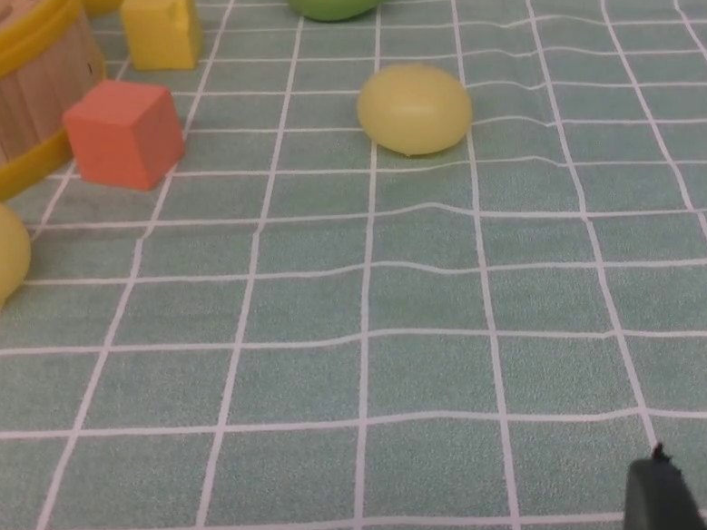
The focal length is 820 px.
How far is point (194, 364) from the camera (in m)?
0.305
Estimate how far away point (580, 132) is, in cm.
42.1
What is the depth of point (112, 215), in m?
0.387
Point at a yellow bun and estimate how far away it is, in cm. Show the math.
Pixel: (416, 114)
Edges: (358, 110), (471, 110)
Span in the image = 471 - 358 = 113 px
True span ~ 5.7 cm
Depth = focal length * true span / span in the image = 820 * 5.7 / 113 = 41.4 cm
